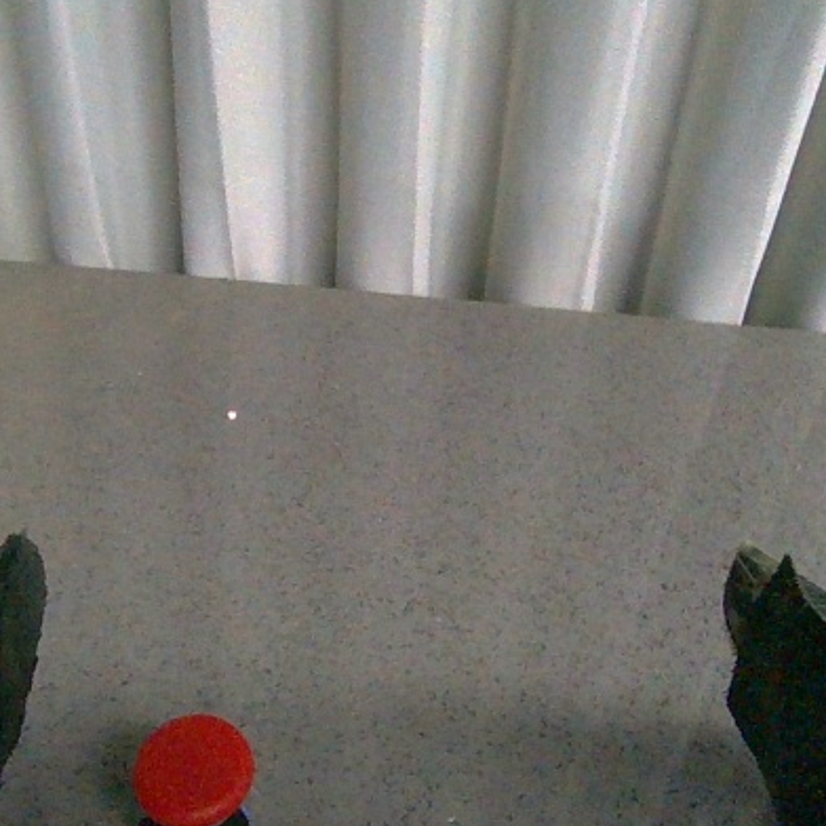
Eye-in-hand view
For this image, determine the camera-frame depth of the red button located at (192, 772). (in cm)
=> The red button located at (192, 772) sits about 26.5 cm away.
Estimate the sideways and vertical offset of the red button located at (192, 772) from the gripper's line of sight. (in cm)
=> Go 4.3 cm left and 16.7 cm down.
